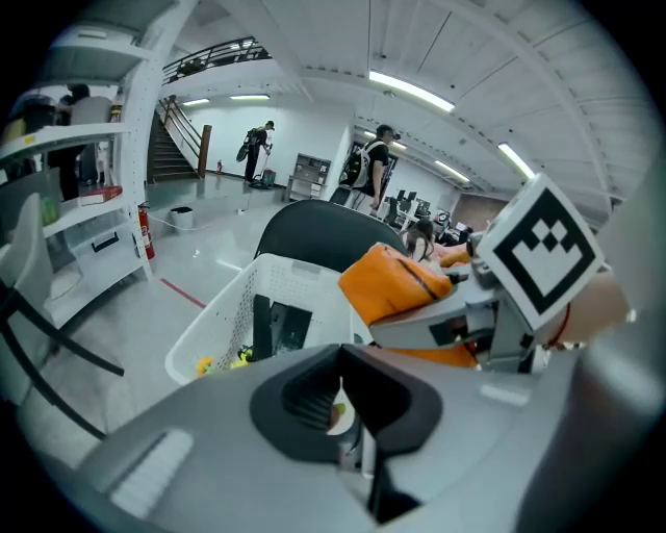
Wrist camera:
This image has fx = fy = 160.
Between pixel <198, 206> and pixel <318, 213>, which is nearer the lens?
Pixel <318, 213>.
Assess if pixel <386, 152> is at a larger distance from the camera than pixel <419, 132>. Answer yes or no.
No.
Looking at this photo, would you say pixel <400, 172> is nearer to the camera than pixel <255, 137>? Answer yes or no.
No.
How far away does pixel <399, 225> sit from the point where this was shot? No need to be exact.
3.4 m.
